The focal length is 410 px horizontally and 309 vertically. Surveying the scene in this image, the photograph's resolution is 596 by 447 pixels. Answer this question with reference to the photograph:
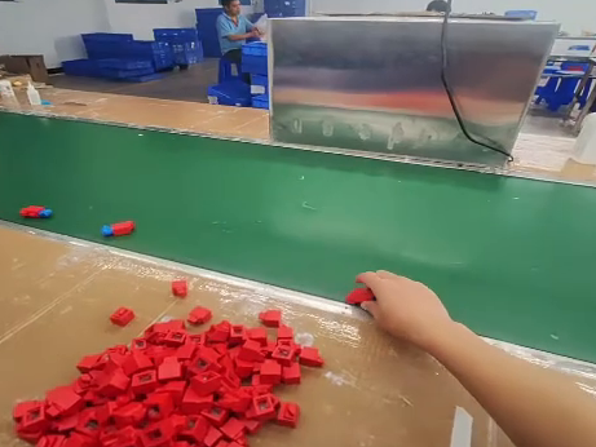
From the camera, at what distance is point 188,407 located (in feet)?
1.234

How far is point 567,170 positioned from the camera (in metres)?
0.996

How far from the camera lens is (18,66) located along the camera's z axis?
4.800 meters

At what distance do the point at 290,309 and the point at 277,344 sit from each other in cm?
7.1

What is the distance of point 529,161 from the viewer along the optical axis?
1043mm

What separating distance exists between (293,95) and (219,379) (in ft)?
2.795

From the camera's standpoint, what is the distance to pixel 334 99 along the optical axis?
97.5 cm

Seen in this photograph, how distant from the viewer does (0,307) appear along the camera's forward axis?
1.779ft

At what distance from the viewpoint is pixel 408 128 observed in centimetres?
96.6

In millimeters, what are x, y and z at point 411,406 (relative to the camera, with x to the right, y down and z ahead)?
(108, 230, 413)

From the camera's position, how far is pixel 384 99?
0.931m

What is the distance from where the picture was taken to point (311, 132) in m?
1.046

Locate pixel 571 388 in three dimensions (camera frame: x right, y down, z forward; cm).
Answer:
(17.1, 13.6, 27.0)

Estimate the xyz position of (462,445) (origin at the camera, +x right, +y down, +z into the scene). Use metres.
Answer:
(0.143, 0.254, 0.381)

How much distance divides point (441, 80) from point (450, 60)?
54mm
